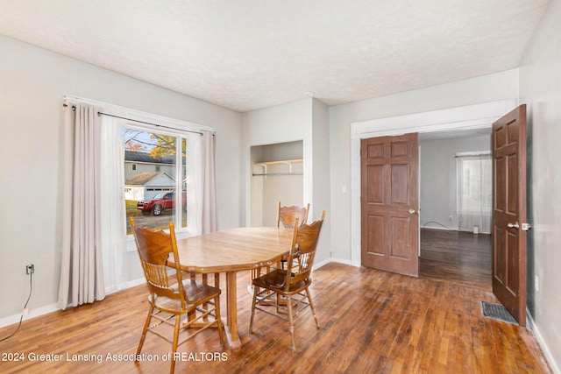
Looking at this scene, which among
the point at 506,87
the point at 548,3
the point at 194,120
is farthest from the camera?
the point at 194,120

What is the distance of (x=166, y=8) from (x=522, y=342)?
396cm

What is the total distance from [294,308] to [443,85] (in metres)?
3.50

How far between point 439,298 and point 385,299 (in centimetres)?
65

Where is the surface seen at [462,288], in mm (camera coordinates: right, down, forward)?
(2313, 1293, 3332)

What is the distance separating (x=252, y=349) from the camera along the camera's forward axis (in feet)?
6.82

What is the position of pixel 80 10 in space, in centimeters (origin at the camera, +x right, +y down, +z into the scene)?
(-159, -140, 208)

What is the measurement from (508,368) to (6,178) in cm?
447

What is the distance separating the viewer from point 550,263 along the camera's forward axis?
78.4 inches

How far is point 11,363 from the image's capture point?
1938mm

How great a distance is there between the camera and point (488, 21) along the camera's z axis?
2215 millimetres

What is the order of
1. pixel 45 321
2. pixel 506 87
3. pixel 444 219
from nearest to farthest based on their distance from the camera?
pixel 45 321 → pixel 506 87 → pixel 444 219

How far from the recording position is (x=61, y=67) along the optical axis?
279 cm

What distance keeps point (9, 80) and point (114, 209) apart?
5.15 feet

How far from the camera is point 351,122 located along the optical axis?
4398 millimetres

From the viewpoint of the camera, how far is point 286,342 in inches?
85.4

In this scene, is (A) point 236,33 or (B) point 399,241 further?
(B) point 399,241

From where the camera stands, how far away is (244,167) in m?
5.01

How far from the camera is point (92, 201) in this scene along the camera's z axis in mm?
2893

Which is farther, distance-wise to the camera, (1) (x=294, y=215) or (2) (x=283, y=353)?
(1) (x=294, y=215)

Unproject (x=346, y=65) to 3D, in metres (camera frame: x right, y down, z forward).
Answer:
(0.76, -1.40, 3.02)

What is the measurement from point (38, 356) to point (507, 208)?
4391mm

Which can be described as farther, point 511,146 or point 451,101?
point 451,101
